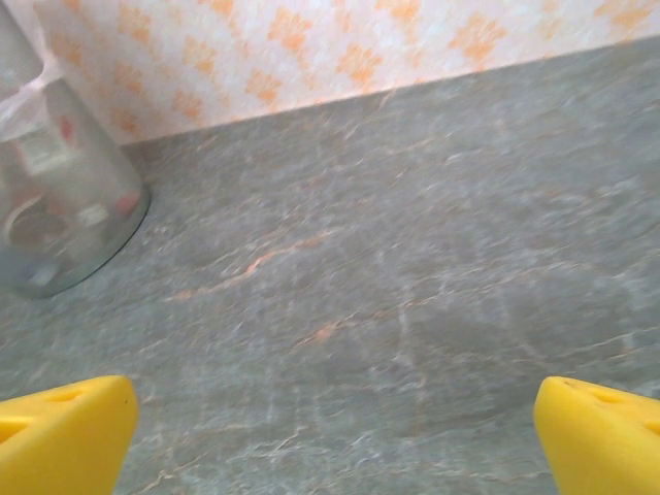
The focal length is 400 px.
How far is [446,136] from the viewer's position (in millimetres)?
414

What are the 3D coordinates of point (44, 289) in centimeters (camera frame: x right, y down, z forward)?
(-33.9, 5.3, 46.8)

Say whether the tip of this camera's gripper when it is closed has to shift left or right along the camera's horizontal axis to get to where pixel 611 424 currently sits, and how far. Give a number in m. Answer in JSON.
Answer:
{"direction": "right", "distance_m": 0.048}

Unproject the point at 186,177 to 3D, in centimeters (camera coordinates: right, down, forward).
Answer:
(-20.2, -9.0, 54.9)

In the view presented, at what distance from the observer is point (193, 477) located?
0.272 m

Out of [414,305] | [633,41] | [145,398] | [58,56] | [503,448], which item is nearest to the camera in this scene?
[503,448]

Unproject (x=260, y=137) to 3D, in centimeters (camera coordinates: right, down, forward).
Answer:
(-10.0, -14.5, 54.8)

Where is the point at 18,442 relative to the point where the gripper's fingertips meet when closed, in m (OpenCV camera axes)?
(-0.050, -0.004, -0.031)

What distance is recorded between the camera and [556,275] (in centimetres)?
27.7

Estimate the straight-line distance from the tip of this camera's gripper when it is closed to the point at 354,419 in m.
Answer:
0.186

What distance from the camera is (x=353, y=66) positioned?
0.509m

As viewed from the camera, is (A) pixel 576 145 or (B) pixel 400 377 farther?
(A) pixel 576 145

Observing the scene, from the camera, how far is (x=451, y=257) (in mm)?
317

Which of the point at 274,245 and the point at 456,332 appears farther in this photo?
the point at 274,245

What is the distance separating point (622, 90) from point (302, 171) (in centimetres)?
32.3

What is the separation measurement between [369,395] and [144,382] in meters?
0.200

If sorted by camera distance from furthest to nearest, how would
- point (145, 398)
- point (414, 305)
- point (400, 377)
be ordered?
point (145, 398), point (414, 305), point (400, 377)

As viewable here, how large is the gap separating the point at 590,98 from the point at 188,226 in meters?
0.439

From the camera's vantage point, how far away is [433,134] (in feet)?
1.390

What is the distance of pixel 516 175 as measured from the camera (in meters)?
0.347

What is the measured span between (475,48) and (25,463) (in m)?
0.516

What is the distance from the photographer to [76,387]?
3.30 inches

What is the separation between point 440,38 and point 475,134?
14.1 cm

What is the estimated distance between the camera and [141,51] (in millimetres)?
568

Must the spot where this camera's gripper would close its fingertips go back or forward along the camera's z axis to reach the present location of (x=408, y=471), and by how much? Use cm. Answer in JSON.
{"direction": "forward", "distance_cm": 13.8}

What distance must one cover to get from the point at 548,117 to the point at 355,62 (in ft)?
0.793

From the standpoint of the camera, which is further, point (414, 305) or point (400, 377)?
point (414, 305)
